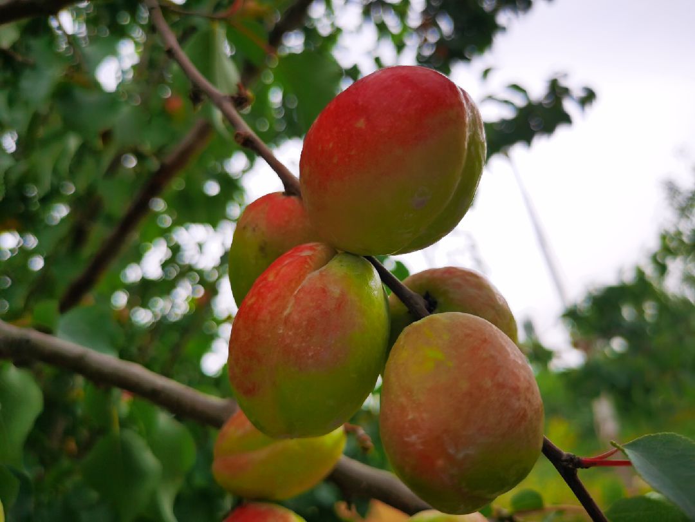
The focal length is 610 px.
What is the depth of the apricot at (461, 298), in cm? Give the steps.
Opposite edges: (389, 315), (512, 314)
Actual span ~ 3.5 cm
Span in pixels = sqrt((512 - 389)**2 + (315 - 314)**2) = 123 px
Distance = focal length * actual span / span in pixels = 610 * 3.5 / 123 = 17.4 cm
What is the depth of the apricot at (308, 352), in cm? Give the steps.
Opposite edges: (311, 242), (311, 437)
Actual span ~ 4.6 cm
Span in pixels = 437 - 242 = 195 px
Distance = focal length * actual span / span in pixels = 610 * 4.6 / 195 = 14.4 cm
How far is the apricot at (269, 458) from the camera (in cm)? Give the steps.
Opposite edges: (213, 454), (342, 454)
Actual span ~ 4.9 cm
Span in pixels = 342 - 213 = 129 px
Distance = focal length * actual span / span in pixels = 610 * 4.9 / 129 = 23.2 cm
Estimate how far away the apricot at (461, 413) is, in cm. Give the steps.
Opposite edges: (461, 312), (461, 514)
Actual span ~ 4.3 cm
Span in pixels = 514 - 312 = 202 px
Distance = focal length * actual span / span in pixels = 610 * 4.3 / 202 = 13.0 cm
